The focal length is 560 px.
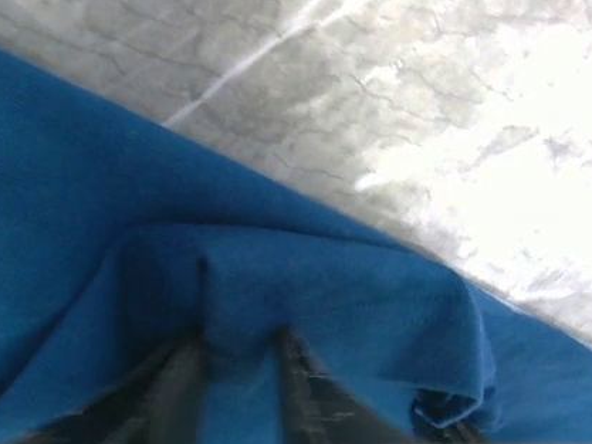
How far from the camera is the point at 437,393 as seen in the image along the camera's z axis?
0.180m

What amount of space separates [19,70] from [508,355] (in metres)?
0.181

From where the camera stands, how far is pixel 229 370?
141 mm

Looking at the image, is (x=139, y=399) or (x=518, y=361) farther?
(x=518, y=361)

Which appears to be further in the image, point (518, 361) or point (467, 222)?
point (518, 361)

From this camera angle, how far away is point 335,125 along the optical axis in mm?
133

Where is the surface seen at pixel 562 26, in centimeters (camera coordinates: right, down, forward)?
(6.4, -4.7, 14.1)

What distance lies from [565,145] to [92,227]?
0.130 metres

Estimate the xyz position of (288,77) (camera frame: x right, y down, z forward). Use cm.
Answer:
(-0.2, -3.1, 12.2)

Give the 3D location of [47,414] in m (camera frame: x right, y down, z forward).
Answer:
(-0.058, 0.045, 0.123)

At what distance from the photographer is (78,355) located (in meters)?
0.122

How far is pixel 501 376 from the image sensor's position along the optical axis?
209 millimetres

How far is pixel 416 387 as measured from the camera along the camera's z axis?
0.166 metres

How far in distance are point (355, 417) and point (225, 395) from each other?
0.068 m

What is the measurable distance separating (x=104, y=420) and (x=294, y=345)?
5.4 cm

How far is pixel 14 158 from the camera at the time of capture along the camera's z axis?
101mm

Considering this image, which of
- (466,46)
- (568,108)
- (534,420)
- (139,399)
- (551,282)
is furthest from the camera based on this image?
(534,420)

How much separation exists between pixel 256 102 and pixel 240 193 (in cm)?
2.0

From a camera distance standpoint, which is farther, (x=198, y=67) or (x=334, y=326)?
(x=334, y=326)

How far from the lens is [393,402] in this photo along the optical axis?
178 mm

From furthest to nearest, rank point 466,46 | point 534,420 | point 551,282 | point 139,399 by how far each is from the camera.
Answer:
point 534,420
point 551,282
point 466,46
point 139,399

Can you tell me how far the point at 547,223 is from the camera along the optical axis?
0.588 feet
